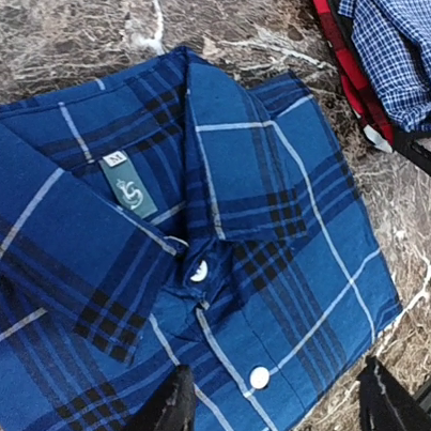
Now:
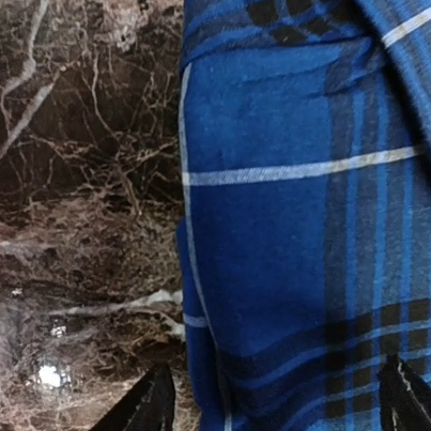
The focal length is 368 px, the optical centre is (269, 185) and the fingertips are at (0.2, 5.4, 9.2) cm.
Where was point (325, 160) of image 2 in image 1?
out of view
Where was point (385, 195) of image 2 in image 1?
[45, 335]
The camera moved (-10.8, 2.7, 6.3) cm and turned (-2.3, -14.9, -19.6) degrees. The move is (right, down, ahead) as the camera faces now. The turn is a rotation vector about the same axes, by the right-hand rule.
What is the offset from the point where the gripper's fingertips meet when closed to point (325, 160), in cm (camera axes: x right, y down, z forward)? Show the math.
Same point in image 1: out of view, so can't triangulate
Depth by eye ≈ 8.6 cm
Right of the camera = (x - centre x) · depth / focal length = (325 - 269) · 8.6 / 368 = 1.3 cm
Down from the camera = (y - centre y) · depth / focal length = (160 - 185) · 8.6 / 368 = -0.6 cm
From the fingertips = (right, down, depth) - fingertips = (1.3, -0.6, 8.6) - (0.2, 5.4, 9.2) = (1.1, -6.0, -0.6) cm
Between the fingers? no
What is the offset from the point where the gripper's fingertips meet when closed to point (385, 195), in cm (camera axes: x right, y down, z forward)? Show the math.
Same point in image 1: (45, 335)
Lens distortion: too large to triangulate
Depth by eye ≈ 9.2 cm
Right of the camera = (x - centre x) · depth / focal length = (385 - 269) · 9.2 / 368 = 2.9 cm
Down from the camera = (y - centre y) · depth / focal length = (195 - 185) · 9.2 / 368 = 0.2 cm
From the fingertips = (right, down, depth) - fingertips = (2.9, 0.2, 9.2) - (0.2, 5.4, 9.2) = (2.7, -5.2, 0.0) cm
Between the fingers? no
